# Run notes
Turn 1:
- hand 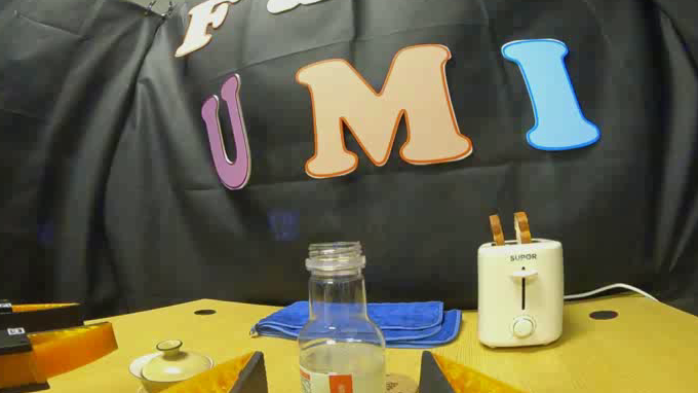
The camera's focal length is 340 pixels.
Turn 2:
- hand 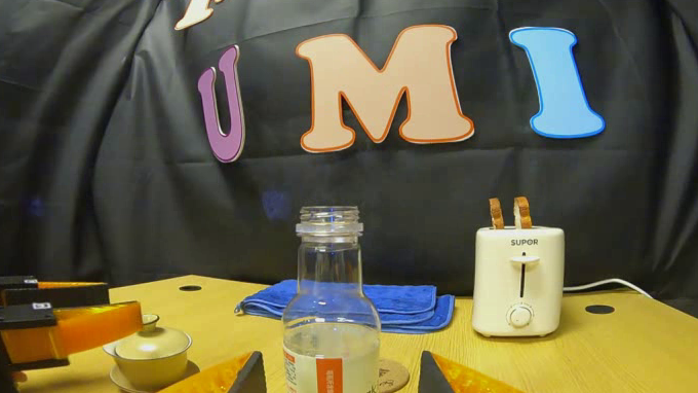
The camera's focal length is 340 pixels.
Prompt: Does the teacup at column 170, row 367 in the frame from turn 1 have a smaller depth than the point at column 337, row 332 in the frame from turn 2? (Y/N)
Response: N

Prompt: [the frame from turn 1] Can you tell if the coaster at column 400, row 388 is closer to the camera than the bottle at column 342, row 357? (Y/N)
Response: N

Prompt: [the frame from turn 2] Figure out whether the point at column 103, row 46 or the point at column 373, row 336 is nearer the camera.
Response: the point at column 373, row 336

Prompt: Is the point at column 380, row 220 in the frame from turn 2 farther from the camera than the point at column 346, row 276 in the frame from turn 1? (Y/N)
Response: Y

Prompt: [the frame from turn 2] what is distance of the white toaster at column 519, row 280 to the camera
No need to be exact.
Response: 38 cm

